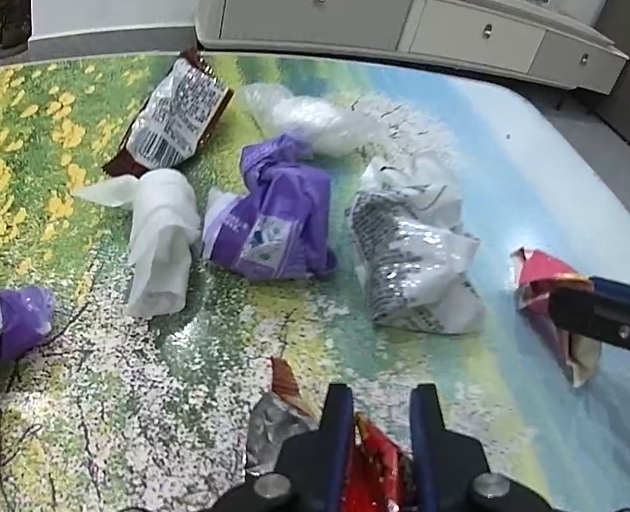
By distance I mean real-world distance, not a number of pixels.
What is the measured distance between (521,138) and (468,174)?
10.3 cm

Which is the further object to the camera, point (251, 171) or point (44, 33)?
point (44, 33)

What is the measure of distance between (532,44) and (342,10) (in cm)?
79.3

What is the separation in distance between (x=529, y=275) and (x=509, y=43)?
5.440 ft

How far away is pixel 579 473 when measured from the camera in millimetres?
151

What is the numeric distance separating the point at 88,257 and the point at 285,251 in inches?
3.65

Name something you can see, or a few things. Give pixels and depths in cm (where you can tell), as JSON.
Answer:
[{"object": "printed white plastic bag", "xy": [412, 258], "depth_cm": 17.7}, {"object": "red chip bag", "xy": [371, 485], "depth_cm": 9.7}, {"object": "clear bag", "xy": [314, 118]}, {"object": "pink bag", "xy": [541, 269], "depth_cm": 18.8}, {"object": "brown wrapper", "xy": [178, 115], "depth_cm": 23.8}, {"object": "purple bag", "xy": [276, 228], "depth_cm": 17.4}]

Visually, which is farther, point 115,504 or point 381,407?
point 381,407

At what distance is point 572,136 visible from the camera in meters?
1.627

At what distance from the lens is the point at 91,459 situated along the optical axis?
0.433 feet

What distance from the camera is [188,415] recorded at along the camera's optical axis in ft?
0.494

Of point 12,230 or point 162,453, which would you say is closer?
point 162,453

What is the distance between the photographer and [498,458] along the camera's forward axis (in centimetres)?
15.3

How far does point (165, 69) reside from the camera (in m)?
0.331

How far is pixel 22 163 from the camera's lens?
22.9 centimetres

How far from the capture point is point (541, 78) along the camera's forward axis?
1.658 m

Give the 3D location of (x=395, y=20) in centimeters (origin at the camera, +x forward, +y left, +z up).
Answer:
(134.0, -23.5, 75.8)

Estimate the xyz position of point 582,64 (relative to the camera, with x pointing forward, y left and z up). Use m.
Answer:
(1.632, -1.117, 0.848)
